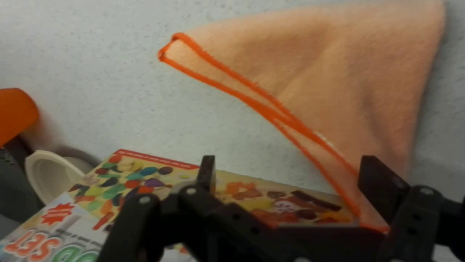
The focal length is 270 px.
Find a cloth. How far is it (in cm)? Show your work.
Pixel: (326, 72)
Endpoints: (160, 49), (417, 117)
Size in the image = √((417 - 160)² + (117 - 49)²) = 266 px
Real size ≈ 20.3 cm
Depth = focal length · real size / size in the image = 270 · 20.3 / 266 = 20.6 cm
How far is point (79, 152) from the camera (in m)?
0.387
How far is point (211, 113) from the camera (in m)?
0.265
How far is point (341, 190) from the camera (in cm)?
23.8
